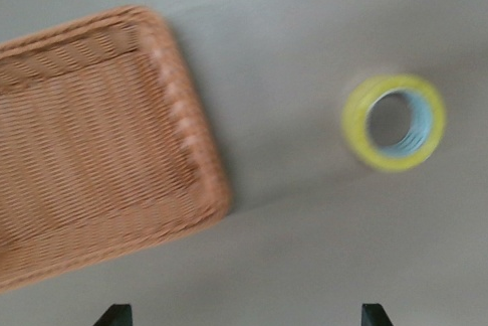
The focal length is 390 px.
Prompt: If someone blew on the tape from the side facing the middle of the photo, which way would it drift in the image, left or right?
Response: right

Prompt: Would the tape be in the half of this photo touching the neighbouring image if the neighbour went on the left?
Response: no

